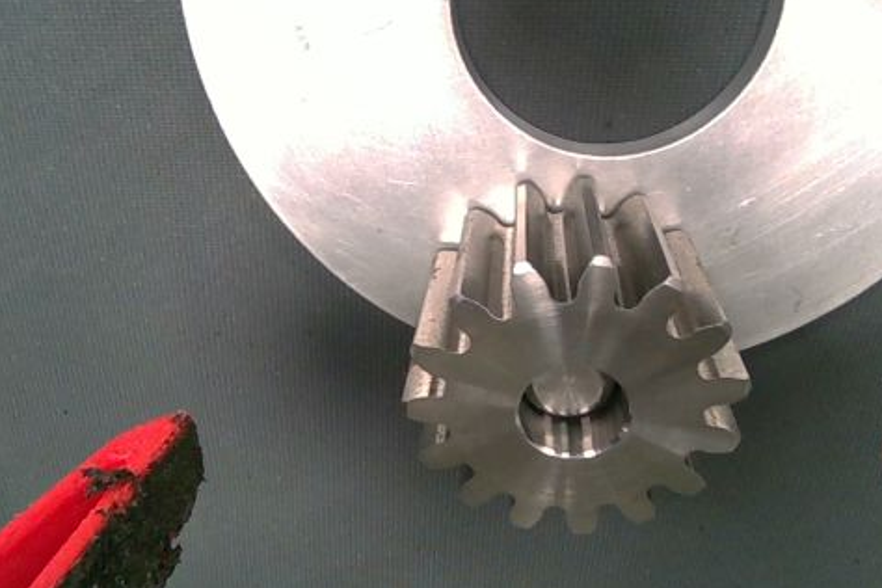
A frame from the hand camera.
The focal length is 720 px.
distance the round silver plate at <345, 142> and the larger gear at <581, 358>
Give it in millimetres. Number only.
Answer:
55
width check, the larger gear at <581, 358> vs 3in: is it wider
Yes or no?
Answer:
no
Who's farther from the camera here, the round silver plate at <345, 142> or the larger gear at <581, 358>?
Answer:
round silver plate
